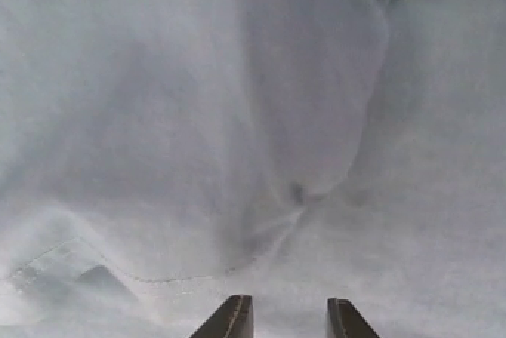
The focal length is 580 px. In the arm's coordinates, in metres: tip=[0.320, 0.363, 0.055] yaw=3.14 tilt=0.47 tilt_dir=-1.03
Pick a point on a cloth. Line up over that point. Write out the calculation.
Cloth: at (463, 110)
Spot straight below the gripper: (317, 245)
Gap right in the picture ≈ 0.038 m
Gap up in the picture ≈ 0.045 m
Picture right, in the arm's axes = (cos(yaw), sin(yaw)) = (cos(3.14), sin(3.14)) = (-1.000, 0.002)
Picture up, in the arm's axes = (-sin(yaw), cos(yaw)) = (-0.002, -1.000)
Move = gap right × picture right + gap up × picture up = 0.038 × (-1.000, 0.002) + 0.045 × (-0.002, -1.000) = (-0.038, -0.045) m
Target = tip + move = (0.320, 0.363) + (-0.038, -0.045) = (0.282, 0.318) m
Length of the move = √((-0.038)² + (-0.045)²) = 0.059 m
Lined up to begin with (within 0.02 m)? 0.059 ≥ 0.02, so no
